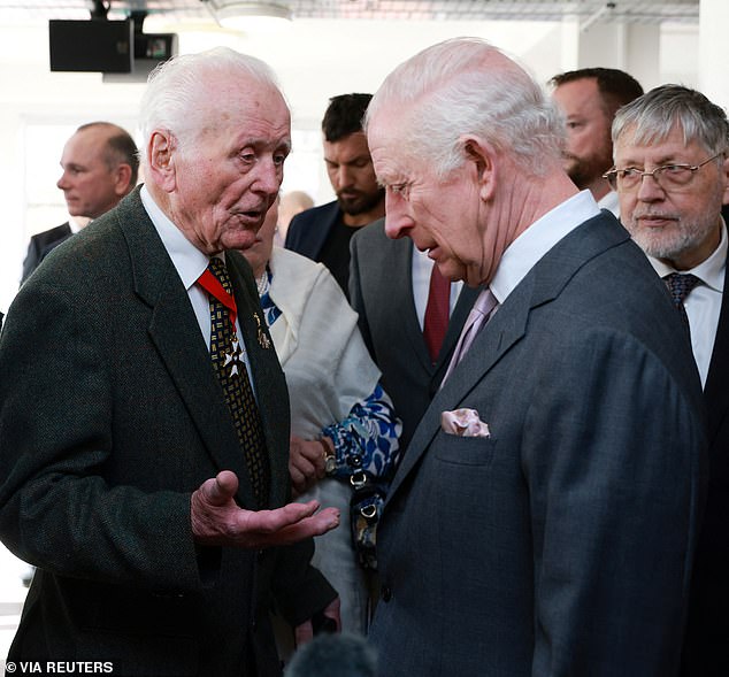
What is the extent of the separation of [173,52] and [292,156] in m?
6.42

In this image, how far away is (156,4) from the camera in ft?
25.5

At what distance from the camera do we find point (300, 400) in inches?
102

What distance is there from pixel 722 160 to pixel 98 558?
2.07 metres

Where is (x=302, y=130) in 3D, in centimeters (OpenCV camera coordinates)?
(-84, -285, 1416)

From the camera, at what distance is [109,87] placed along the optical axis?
44.6ft

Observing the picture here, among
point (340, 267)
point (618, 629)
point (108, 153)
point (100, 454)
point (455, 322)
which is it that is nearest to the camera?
point (618, 629)

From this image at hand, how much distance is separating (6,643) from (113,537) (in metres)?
3.45

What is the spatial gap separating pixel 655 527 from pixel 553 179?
0.59 m

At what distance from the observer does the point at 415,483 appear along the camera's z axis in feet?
5.54

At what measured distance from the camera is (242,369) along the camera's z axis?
6.48ft

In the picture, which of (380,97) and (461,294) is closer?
(380,97)

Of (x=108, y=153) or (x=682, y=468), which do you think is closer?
(x=682, y=468)

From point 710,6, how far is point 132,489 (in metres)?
3.63

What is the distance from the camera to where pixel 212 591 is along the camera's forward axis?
183 centimetres

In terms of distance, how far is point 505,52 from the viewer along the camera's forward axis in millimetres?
1685

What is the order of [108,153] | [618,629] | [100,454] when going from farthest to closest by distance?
[108,153] > [100,454] > [618,629]

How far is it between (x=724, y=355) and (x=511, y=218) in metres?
1.09

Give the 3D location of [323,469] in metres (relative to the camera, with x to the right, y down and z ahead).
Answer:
(-0.10, 0.32, 2.55)

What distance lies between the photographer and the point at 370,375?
106 inches

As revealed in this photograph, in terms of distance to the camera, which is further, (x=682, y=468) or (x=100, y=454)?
(x=100, y=454)

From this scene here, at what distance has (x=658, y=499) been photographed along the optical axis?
1.39 metres

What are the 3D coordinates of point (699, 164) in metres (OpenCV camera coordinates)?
(0.91, -0.47, 2.82)
